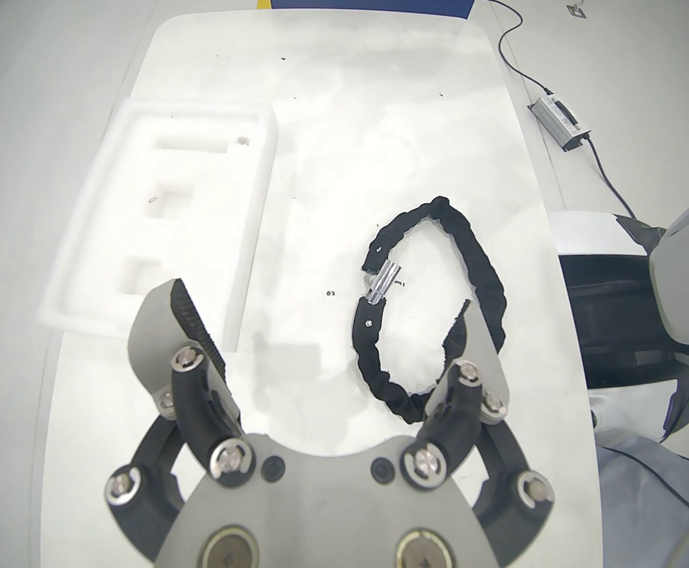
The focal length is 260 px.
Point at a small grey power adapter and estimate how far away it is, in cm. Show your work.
Location: (549, 109)
Endpoints: (548, 131), (571, 112)
Size in pixels = √((571 - 548)² + (131 - 112)²) = 30 px
Physical size ≈ 13.3 cm
Distance from the camera = focal length × physical size / size in pixels = 260 × 13.3 / 30 = 115.3 cm
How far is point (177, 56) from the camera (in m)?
0.397
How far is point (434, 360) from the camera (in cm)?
28.0
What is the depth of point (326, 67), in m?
0.393
